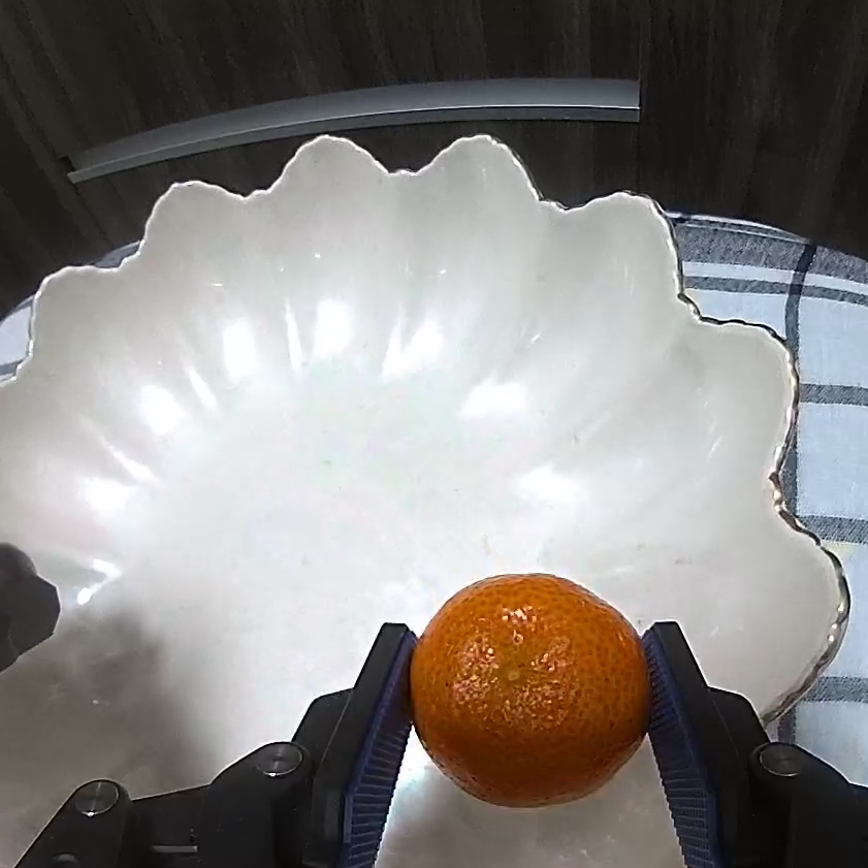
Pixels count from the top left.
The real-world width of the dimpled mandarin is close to 4.0 centimetres.
